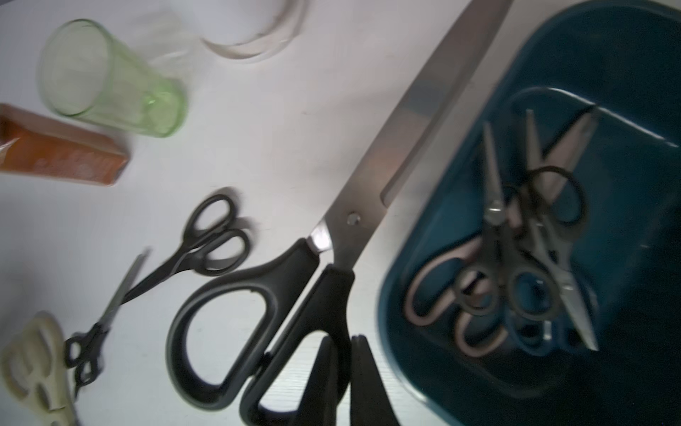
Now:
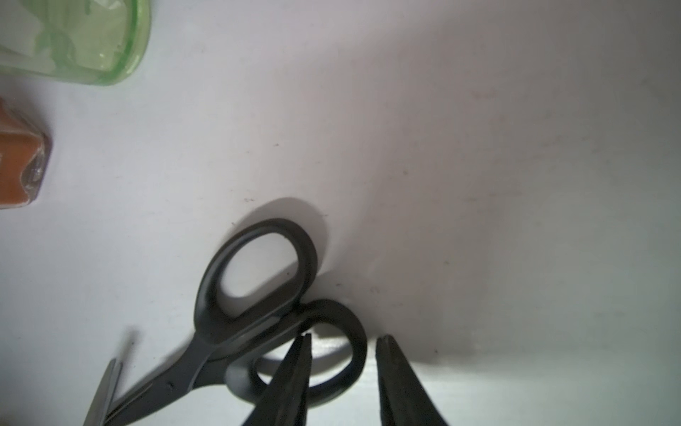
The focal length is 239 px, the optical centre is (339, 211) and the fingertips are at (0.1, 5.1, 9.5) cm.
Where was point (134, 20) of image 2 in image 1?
[180, 115]
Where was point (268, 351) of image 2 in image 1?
[211, 251]
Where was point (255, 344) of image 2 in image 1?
[206, 245]
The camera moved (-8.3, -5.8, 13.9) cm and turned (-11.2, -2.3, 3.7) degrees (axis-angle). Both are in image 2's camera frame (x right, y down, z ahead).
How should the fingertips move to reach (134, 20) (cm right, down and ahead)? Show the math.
Match in image 1: (180, 115)
Lens distortion: small, but non-square pixels can throw off triangulation
Depth: about 8.7 cm
Right of the camera: about -7.5 cm
Down from the camera: about -6.5 cm
From the fingertips = (right, down, depth) - fingertips = (-7.5, -6.5, 8.7) - (0.1, 5.1, 9.5) = (-7.6, -11.6, -0.8) cm
Between the fingers? no
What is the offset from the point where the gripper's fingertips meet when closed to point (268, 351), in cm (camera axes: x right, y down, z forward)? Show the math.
Match in image 1: (211, 251)
Lens distortion: small
Corrected for the turn = (211, 251) rotated by (11.2, 2.3, -3.7) degrees = (226, 211)
Disparity in y = 211 - 351 = -140 px
Pixels from centre = 211 - 211 = 0 px
Depth = (focal length * move down - pixels from centre * move ahead) / disparity = (239 * (-5.8) - 0 * 13.9) / (-140) = (-1386.2 - 0) / (-140) = -1386.2 / (-140) = 9.9 cm
Right of the camera: about -2.9 cm
Down from the camera: about 5.4 cm
From the fingertips = (right, down, depth) - fingertips = (-2.9, 5.4, 9.9) - (0.1, 5.1, 9.5) = (-3.0, 0.3, 0.4) cm
Between the fingers? maybe
